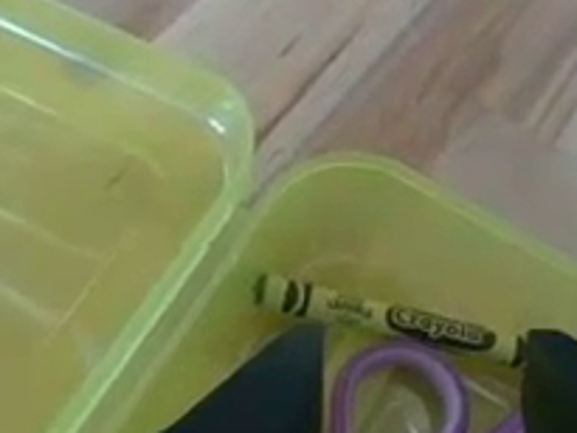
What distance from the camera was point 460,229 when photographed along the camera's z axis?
0.222m

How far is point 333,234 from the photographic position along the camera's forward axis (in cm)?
24.0

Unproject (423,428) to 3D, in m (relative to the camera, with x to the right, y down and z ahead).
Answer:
(0.033, 0.052, 0.220)

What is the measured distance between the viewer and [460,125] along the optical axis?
27.8 centimetres

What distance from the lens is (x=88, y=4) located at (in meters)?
0.283

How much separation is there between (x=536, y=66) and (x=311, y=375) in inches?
8.90

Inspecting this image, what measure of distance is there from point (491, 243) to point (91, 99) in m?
0.121

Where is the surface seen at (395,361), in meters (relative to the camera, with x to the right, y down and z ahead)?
(0.027, 0.036, 0.226)

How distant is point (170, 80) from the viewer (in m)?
0.256

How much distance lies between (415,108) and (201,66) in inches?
2.60

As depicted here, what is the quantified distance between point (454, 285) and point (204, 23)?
0.115m

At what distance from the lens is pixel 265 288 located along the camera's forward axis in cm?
22.9

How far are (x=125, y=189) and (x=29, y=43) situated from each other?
0.185 ft

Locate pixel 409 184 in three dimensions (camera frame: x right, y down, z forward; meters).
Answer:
(0.030, -0.008, 0.220)

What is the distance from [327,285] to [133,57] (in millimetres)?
84

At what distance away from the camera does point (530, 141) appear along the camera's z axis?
0.912ft

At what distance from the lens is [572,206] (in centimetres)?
26.8

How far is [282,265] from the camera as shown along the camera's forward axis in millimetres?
236
